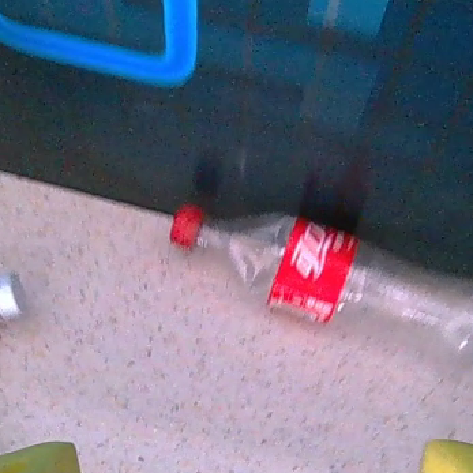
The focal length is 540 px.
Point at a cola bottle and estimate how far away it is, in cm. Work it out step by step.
Location: (329, 271)
Edges: (325, 322), (353, 238)
Span in the image = √((353 - 325)² + (322 - 238)²) = 89 px
Actual span ≈ 6.1 cm
Depth = focal length × actual span / span in the image = 540 × 6.1 / 89 = 37.0 cm
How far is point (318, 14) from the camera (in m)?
0.25
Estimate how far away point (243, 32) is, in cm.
26.5
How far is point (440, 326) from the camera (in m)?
0.38
